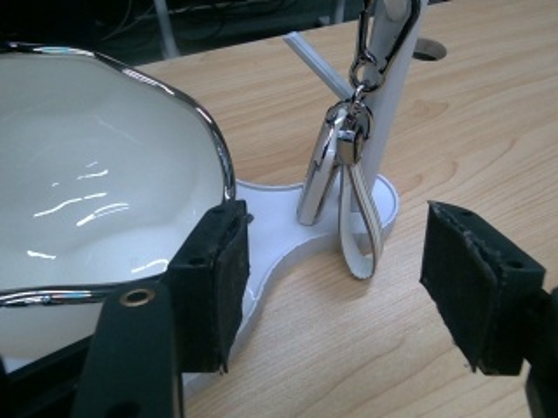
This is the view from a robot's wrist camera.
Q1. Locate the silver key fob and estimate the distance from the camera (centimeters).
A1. (326, 171), 19.1 centimeters

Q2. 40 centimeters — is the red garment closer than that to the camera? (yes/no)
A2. I don't see any red garment in this image.

